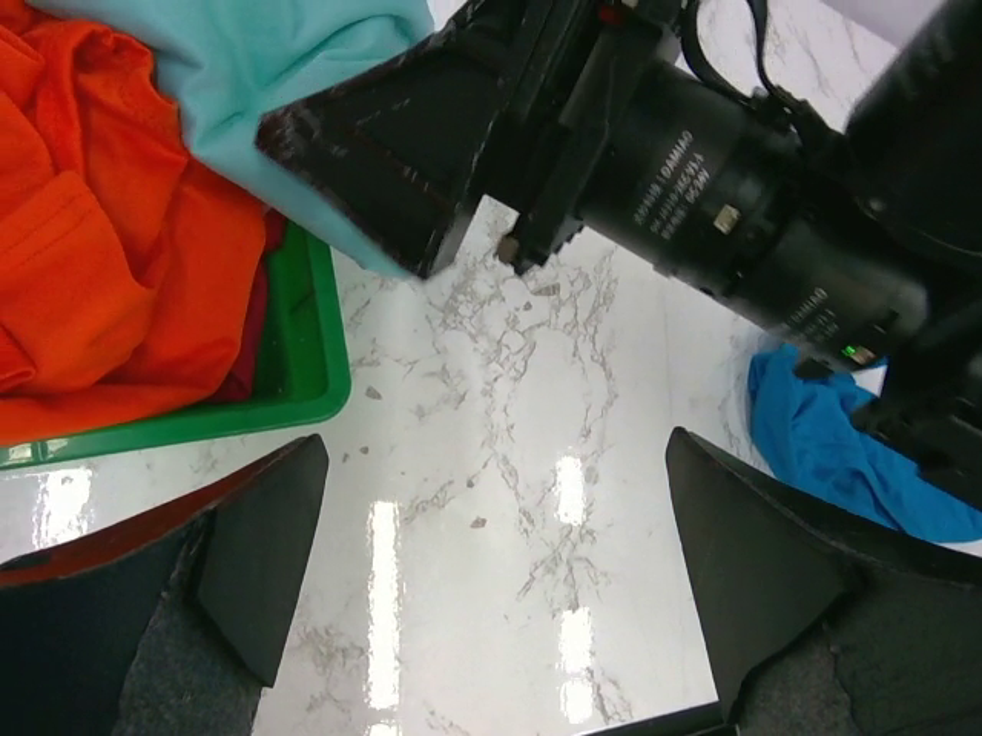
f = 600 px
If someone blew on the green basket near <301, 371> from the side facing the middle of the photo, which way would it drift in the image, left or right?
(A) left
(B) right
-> A
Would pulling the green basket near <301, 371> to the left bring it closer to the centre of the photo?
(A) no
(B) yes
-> A
